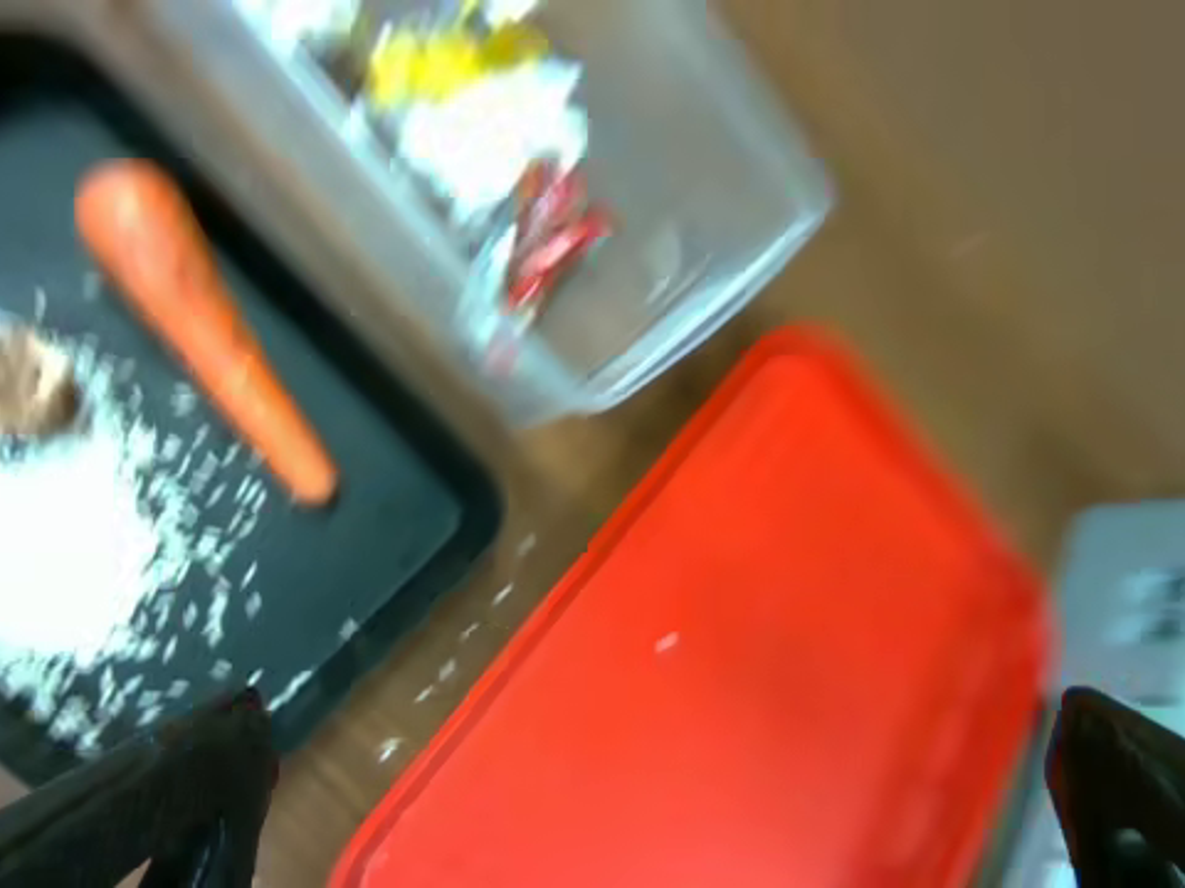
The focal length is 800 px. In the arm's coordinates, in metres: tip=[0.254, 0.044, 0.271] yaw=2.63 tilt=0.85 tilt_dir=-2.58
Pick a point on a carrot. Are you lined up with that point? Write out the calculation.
Carrot: pixel (201, 321)
Going straight down, the gripper lands at: (343, 678)
Gap right in the picture ~ -0.070 m
Gap up in the picture ~ 0.134 m
Picture right, in the arm's axes = (cos(yaw), sin(yaw)) = (cos(2.63), sin(2.63)) = (-0.872, 0.490)
Picture up, in the arm's axes = (-sin(yaw), cos(yaw)) = (-0.490, -0.872)
Move = gap right * picture right + gap up * picture up = -0.070 * (-0.872, 0.490) + 0.134 * (-0.490, -0.872) = (-0.005, -0.151) m
New position = tip + move = (0.254, 0.044) + (-0.005, -0.151) = (0.249, -0.107) m
Distance to move = sqrt((-0.005)**2 + (-0.151)**2) = 0.151 m
Lined up (within 0.02 m)? 0.151 >= 0.02, so no
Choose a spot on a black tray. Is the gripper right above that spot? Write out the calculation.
Black tray: pixel (411, 534)
Going straight down, the gripper lands at: (343, 678)
Gap right in the picture ~ 0.024 m
Gap up in the picture ~ 0.062 m
Picture right, in the arm's axes = (cos(yaw), sin(yaw)) = (cos(2.63), sin(2.63)) = (-0.872, 0.490)
Picture up, in the arm's axes = (-sin(yaw), cos(yaw)) = (-0.490, -0.872)
Move = gap right * picture right + gap up * picture up = 0.024 * (-0.872, 0.490) + 0.062 * (-0.490, -0.872) = (-0.051, -0.042) m
New position = tip + move = (0.254, 0.044) + (-0.051, -0.042) = (0.203, 0.002) m
Distance to move = sqrt((-0.051)**2 + (-0.042)**2) = 0.066 m
Lined up (within 0.02 m)? 0.066 >= 0.02, so no
